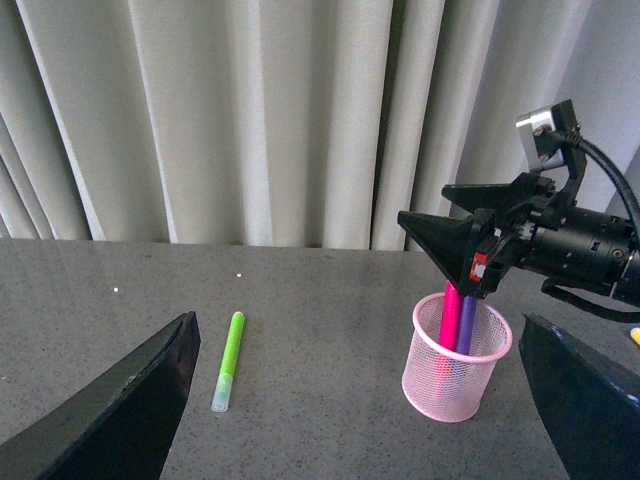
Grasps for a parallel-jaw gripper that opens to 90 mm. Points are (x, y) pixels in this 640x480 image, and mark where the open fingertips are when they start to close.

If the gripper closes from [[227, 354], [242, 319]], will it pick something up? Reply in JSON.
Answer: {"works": false, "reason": "too_narrow"}

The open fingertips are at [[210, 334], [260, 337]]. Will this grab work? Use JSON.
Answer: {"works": true}

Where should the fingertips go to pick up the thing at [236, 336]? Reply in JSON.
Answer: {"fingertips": [[215, 355], [247, 356]]}

